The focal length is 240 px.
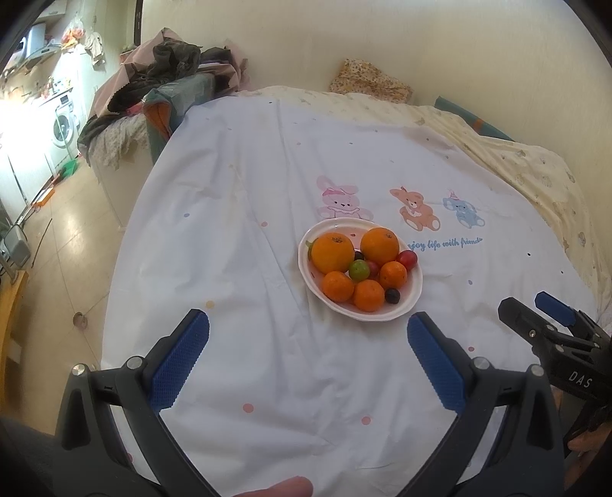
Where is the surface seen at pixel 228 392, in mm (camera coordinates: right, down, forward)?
(-78, 145, 190)

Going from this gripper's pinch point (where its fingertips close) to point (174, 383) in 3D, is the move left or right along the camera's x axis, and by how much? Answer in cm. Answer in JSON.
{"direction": "left", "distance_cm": 4.9}

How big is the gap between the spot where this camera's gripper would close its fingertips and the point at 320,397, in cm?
15.6

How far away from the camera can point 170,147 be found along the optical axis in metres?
0.368

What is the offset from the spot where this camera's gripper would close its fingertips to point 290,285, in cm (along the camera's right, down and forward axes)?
(-2.3, 1.9, 17.9)

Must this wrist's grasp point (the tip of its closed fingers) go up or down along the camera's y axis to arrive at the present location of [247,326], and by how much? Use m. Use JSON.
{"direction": "down", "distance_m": 0.057}

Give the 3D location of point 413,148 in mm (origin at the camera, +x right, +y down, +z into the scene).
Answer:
(372, -341, 721)

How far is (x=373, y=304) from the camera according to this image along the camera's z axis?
0.294 m

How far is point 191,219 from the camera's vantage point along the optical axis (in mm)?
346

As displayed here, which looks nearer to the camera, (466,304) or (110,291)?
(110,291)

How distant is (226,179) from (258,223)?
0.440 feet

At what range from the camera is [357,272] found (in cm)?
31.3

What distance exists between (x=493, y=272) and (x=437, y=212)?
0.189 meters

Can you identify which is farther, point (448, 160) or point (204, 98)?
point (448, 160)

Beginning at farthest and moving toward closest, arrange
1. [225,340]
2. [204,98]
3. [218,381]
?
[204,98]
[225,340]
[218,381]

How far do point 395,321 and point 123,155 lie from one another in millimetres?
825

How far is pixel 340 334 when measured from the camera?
27.7 centimetres

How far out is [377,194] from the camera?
1.618ft

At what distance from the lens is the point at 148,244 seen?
0.294m

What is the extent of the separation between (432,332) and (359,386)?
0.197 meters

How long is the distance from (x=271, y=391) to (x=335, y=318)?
12.6 cm

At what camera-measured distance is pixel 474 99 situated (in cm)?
99.5

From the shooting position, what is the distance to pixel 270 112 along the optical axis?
63.8 centimetres

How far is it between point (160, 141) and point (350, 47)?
4.964ft

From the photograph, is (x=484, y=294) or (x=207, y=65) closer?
(x=484, y=294)

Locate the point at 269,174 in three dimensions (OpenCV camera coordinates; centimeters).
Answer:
(-7.8, -14.5, 46.6)

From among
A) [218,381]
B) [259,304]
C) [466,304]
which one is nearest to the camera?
[218,381]
